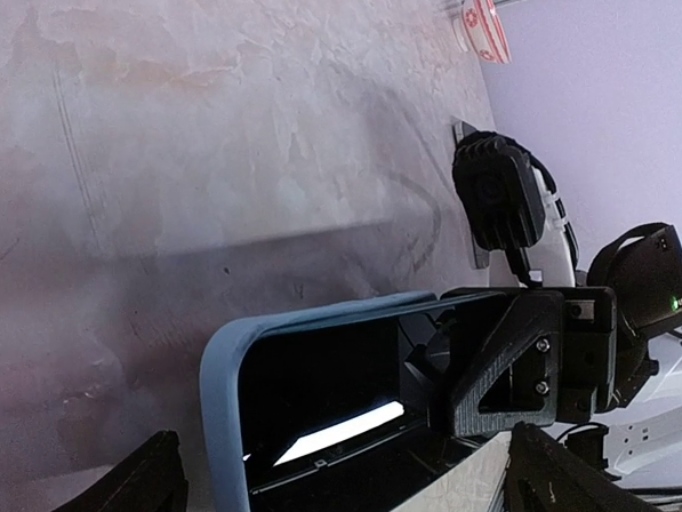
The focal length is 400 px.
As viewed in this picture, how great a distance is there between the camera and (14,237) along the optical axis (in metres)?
0.07

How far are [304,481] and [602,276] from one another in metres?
0.22

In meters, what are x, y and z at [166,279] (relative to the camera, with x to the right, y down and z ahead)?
(-0.048, 0.006, 0.105)

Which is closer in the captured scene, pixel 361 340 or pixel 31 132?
pixel 31 132

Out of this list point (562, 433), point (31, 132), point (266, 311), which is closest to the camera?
point (31, 132)

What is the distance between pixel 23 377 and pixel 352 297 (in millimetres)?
138

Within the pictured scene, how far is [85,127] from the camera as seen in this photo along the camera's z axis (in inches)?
3.40

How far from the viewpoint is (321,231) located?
0.553ft

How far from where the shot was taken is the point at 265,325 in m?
0.09

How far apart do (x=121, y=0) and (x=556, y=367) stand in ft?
0.74

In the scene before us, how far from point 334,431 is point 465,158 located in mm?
136

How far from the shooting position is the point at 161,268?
10.4cm

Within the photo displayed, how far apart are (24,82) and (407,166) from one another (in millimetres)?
222

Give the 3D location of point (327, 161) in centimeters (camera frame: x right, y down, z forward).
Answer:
(-0.6, -4.3, 17.9)

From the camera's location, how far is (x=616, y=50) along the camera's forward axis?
0.53 m

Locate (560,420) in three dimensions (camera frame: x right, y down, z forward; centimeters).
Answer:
(10.9, 8.2, 17.0)

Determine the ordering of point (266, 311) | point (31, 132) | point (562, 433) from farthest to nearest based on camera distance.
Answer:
point (562, 433) > point (266, 311) > point (31, 132)

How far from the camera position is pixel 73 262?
0.08 meters

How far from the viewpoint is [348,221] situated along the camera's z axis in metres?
0.19

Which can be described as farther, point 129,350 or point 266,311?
point 266,311

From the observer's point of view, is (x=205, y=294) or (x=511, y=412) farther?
(x=511, y=412)

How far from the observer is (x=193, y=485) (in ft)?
0.33

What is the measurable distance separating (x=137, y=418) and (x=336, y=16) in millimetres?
220
